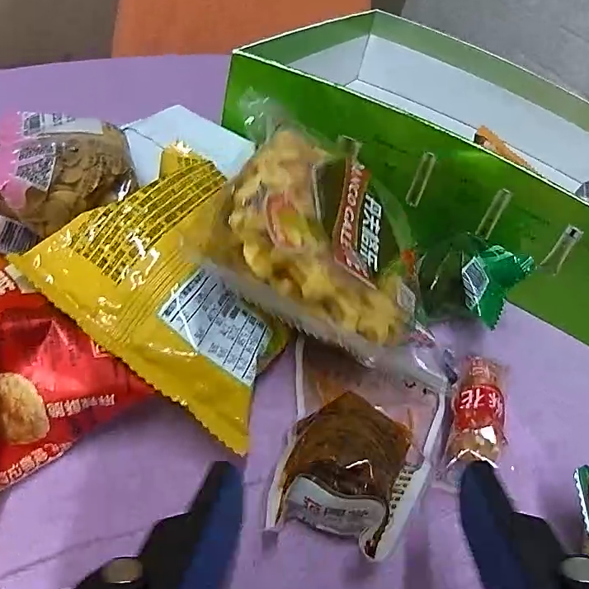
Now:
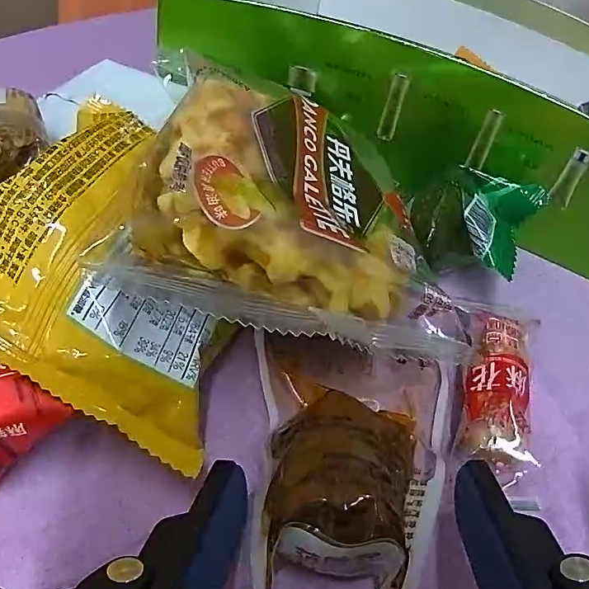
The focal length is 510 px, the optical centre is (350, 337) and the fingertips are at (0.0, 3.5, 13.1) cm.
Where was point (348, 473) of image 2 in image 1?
[353, 447]
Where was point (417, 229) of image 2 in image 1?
[421, 281]
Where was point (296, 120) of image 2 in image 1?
[344, 178]
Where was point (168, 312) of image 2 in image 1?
[234, 327]
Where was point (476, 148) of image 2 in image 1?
[485, 219]
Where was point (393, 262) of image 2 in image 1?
[397, 302]
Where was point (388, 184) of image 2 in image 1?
[407, 242]
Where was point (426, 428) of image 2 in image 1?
[422, 437]
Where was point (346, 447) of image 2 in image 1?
[355, 427]
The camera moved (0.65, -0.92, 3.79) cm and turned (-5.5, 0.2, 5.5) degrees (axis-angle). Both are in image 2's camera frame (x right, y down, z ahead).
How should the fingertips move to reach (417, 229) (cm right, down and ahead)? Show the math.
Same point in image 1: (421, 281)
Lens distortion: small
Corrected for the turn = (421, 281) rotated by (5.5, -0.2, -5.5) degrees = (412, 224)
Shift in x = 412 - 417 = -5 px, too small to triangulate
Depth ≈ 17.4 cm
Right of the camera = (x - centre x) · depth / focal length = (417 - 350) · 17.4 / 510 = 2.3 cm
Down from the camera = (y - centre y) · depth / focal length = (229 - 337) · 17.4 / 510 = -3.7 cm
From the fingertips = (right, down, depth) - fingertips = (2.3, -3.7, 17.4) - (0.0, 3.5, 13.1) = (2.3, -7.2, 4.3) cm
Would closing now pinch that exact spot? no
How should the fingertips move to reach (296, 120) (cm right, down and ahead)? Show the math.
Same point in image 1: (344, 178)
Lens distortion: too large to triangulate
Depth ≈ 13.9 cm
Right of the camera ≈ -1.6 cm
Down from the camera ≈ -6.3 cm
From the fingertips = (right, down, depth) - fingertips = (-1.6, -6.3, 13.9) - (0.0, 3.5, 13.1) = (-1.6, -9.8, 0.8) cm
Would closing now pinch that exact spot? no
